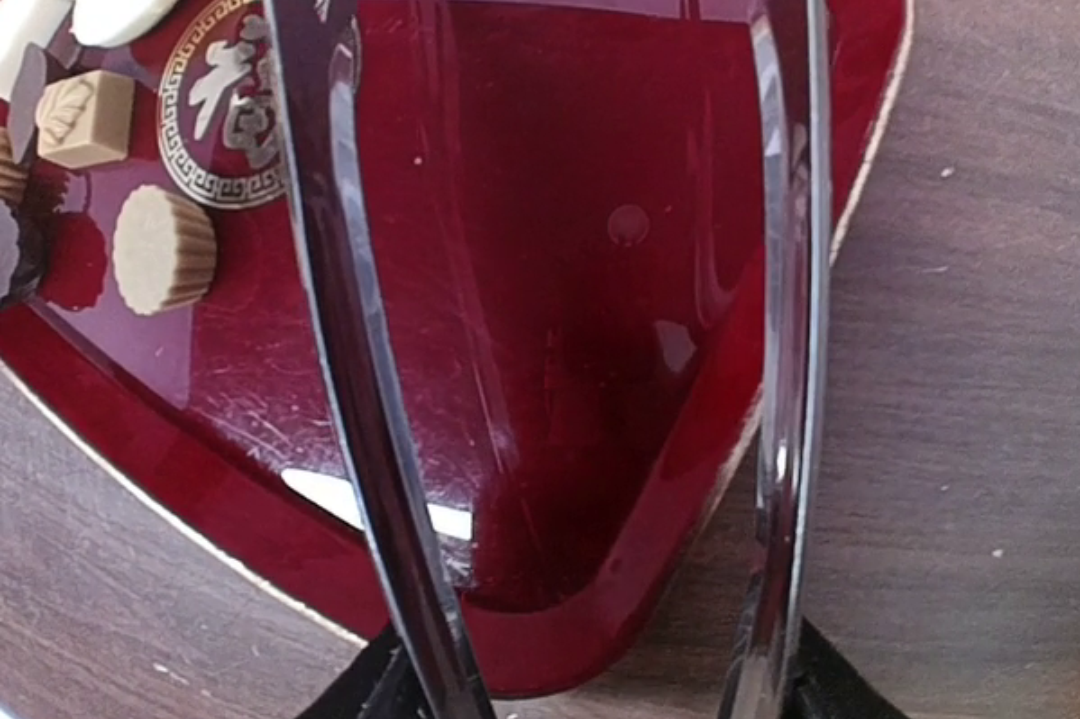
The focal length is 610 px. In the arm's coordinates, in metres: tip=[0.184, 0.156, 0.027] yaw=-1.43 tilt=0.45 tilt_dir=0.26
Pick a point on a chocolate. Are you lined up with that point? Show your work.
Chocolate: pixel (85, 109)
Going straight down, the gripper lands at: (597, 614)
Error right in the image ≈ -0.113 m
Error up in the image ≈ 0.100 m
Image right, in the arm's axes = (cos(yaw), sin(yaw)) = (cos(-1.43), sin(-1.43)) = (0.140, -0.990)
Image up, in the arm's axes = (-sin(yaw), cos(yaw)) = (0.990, 0.140)
Move = error right * image right + error up * image up = -0.113 * (0.140, -0.990) + 0.100 * (0.990, 0.140) = (0.083, 0.126) m
Target = tip + move = (0.184, 0.156) + (0.083, 0.126) = (0.267, 0.282) m
Distance to move = sqrt(0.083^2 + 0.126^2) = 0.151 m
Lined up (within 0.02 m)? 0.151 >= 0.02, so no
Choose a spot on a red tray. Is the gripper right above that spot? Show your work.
Red tray: pixel (559, 100)
Going straight down, the gripper lands at: (597, 614)
Error right in the image ≈ -0.006 m
Error up in the image ≈ 0.093 m
Image right, in the arm's axes = (cos(yaw), sin(yaw)) = (cos(-1.43), sin(-1.43)) = (0.140, -0.990)
Image up, in the arm's axes = (-sin(yaw), cos(yaw)) = (0.990, 0.140)
Move = error right * image right + error up * image up = -0.006 * (0.140, -0.990) + 0.093 * (0.990, 0.140) = (0.091, 0.019) m
Target = tip + move = (0.184, 0.156) + (0.091, 0.019) = (0.275, 0.175) m
Distance to move = sqrt(0.091^2 + 0.019^2) = 0.093 m
Lined up (within 0.02 m)? 0.093 >= 0.02, so no
